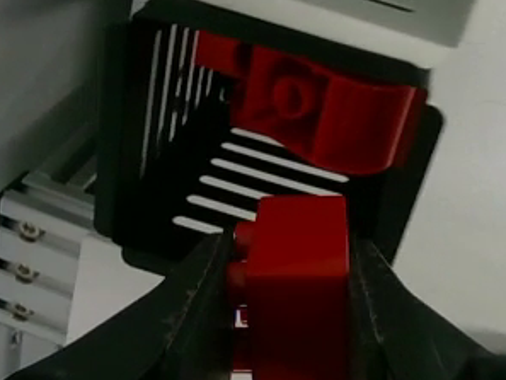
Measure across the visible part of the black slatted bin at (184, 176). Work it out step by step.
Physical size: about 8.6 cm
Opposite edges: (101, 115), (412, 206)
Size in the image = sqrt((412 - 101)^2 + (206 - 115)^2) = 324 px
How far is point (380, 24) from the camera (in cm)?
15.1
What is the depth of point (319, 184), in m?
0.246
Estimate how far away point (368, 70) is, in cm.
15.6
